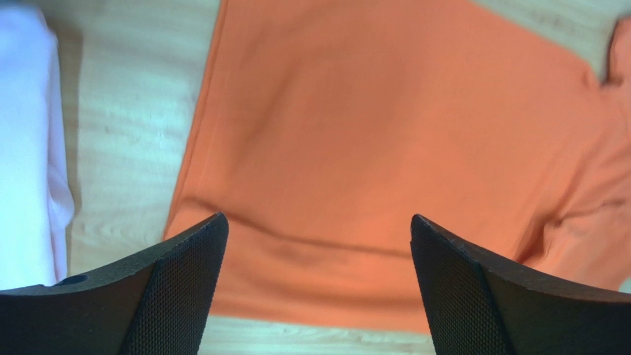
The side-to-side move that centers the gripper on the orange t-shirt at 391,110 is 6.3 centimeters to the right.
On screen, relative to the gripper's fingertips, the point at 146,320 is lower.
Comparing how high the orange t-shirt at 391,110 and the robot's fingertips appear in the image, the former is higher.
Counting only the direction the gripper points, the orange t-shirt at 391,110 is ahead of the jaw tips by 15.2 centimeters.
